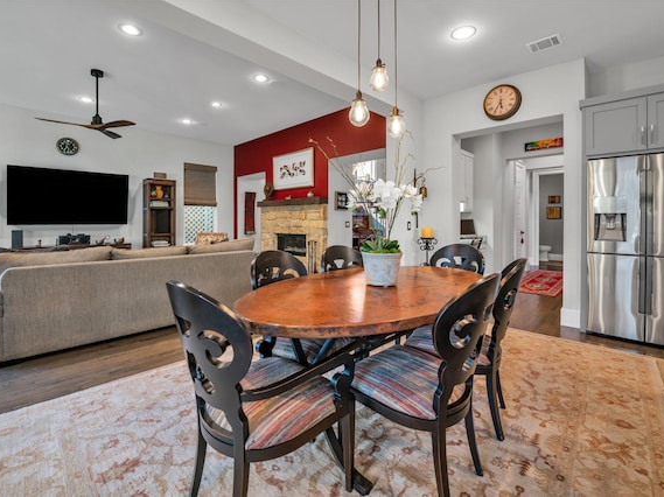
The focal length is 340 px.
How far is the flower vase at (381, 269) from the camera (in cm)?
173.6
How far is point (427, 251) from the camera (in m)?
4.25
